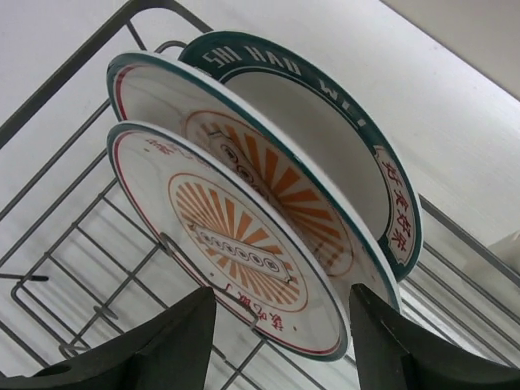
from the fingertips, is the teal-banded plate @ [290, 90] under 8 centimetres away
No.
